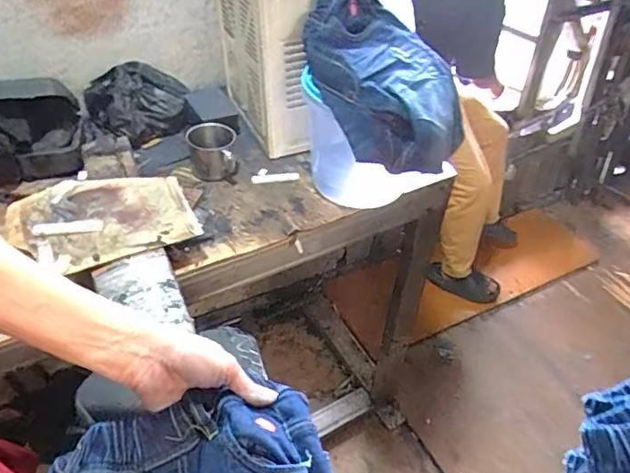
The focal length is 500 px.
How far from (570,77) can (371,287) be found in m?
1.112

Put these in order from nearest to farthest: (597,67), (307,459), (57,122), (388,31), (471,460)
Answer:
(307,459) < (388,31) < (57,122) < (471,460) < (597,67)

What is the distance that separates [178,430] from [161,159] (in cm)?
59.3

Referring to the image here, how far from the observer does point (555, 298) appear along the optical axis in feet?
6.036

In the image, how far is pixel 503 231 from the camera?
6.241 feet

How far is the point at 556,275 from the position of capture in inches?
74.65

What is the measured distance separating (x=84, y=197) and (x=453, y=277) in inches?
51.99

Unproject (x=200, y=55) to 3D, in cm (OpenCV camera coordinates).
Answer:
(-25.0, -39.6, 110.6)

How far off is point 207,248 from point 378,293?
1021 mm

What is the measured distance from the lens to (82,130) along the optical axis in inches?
38.36

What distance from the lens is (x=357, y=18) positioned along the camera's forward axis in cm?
72.0

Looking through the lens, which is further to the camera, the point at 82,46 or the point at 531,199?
the point at 531,199

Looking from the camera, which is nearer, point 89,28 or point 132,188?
point 132,188

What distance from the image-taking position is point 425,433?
1.441 metres

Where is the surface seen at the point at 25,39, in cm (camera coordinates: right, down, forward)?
(-56.0, -38.2, 98.4)

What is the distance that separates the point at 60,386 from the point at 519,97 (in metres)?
1.775

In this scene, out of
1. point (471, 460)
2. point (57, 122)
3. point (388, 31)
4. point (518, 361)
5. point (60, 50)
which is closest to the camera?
point (388, 31)

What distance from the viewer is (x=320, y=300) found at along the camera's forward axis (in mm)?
1661

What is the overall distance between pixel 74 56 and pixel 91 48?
3.8 cm

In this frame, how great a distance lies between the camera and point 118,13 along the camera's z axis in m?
1.018

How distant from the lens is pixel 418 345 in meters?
1.608

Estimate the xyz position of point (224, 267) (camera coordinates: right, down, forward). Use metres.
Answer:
(-0.138, 0.048, 0.771)

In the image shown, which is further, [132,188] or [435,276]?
[435,276]
